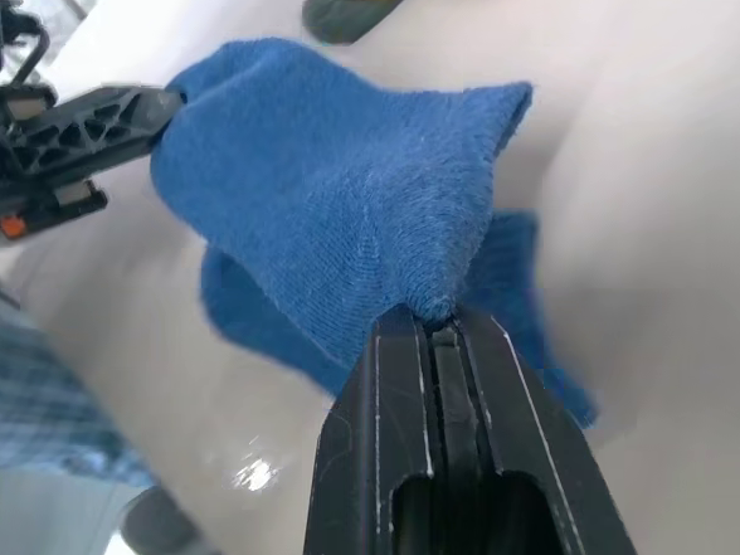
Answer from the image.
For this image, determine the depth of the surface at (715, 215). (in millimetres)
137 mm

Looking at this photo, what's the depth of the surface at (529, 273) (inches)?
6.1 in

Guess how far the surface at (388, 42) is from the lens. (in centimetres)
25.0 cm

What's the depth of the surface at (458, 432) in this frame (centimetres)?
6.2 cm

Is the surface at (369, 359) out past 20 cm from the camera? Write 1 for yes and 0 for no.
0

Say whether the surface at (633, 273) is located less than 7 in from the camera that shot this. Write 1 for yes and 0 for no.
1

